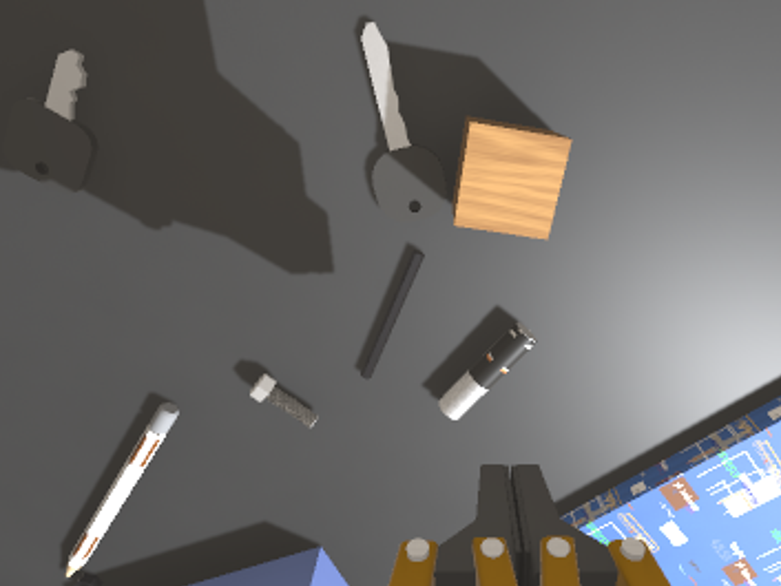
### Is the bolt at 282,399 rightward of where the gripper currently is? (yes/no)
No.

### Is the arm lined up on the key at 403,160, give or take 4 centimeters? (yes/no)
No.

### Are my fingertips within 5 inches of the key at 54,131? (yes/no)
No.

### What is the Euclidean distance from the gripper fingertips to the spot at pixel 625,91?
123 millimeters.

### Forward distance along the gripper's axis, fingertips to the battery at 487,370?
59 millimeters.

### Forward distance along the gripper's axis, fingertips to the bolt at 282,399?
61 millimeters.

